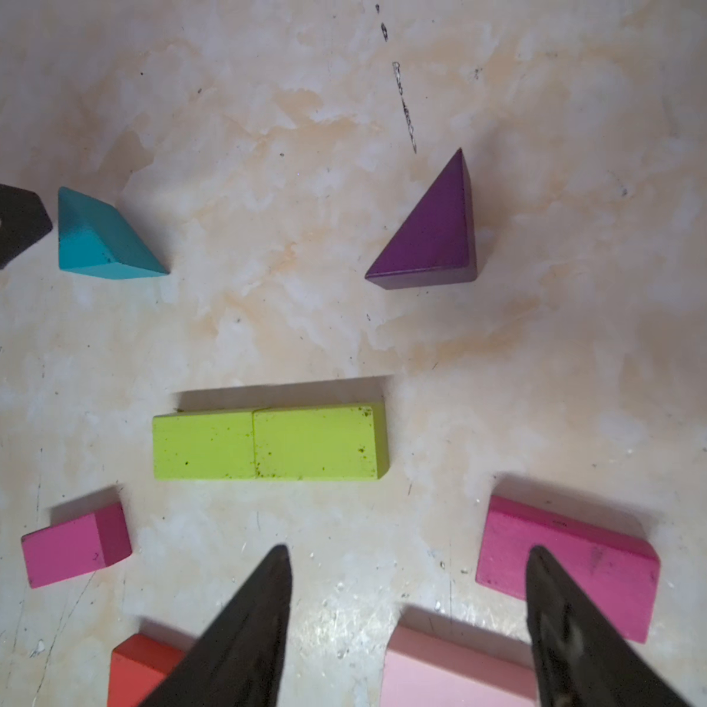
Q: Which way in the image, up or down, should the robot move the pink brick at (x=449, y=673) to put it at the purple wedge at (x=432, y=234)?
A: up
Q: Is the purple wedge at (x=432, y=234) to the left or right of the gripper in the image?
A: right
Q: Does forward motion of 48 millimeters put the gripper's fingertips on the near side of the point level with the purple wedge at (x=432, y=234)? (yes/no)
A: yes
